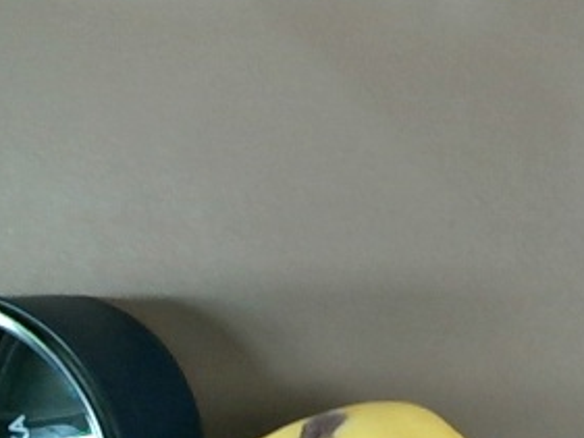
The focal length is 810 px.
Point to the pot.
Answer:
(59, 420)

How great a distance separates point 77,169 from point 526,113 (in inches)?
9.24

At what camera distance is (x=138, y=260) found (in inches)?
16.92

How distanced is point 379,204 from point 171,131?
0.116 metres

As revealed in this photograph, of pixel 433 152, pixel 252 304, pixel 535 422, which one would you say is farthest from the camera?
pixel 252 304

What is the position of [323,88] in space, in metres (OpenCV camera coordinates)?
(0.016, -0.065, 0.402)

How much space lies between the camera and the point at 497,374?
36.4cm

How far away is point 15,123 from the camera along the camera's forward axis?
0.459 metres

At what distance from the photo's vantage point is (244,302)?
409 millimetres

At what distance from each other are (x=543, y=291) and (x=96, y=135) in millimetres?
244

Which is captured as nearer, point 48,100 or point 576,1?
point 576,1

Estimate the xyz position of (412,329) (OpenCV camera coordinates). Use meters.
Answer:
(0.058, 0.053, 0.379)

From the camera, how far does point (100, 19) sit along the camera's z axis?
1.461 feet

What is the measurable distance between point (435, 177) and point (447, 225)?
0.078 ft

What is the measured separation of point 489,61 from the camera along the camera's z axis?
37.5 centimetres

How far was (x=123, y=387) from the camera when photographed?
357 millimetres

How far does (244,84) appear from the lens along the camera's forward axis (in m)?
0.416

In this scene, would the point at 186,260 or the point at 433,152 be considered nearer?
the point at 433,152
